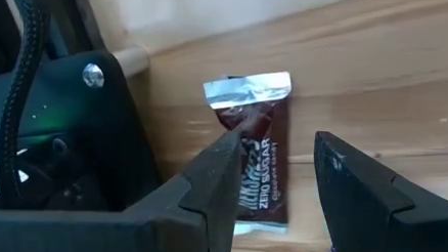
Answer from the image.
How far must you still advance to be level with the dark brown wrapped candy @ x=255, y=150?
1.5 cm forward.
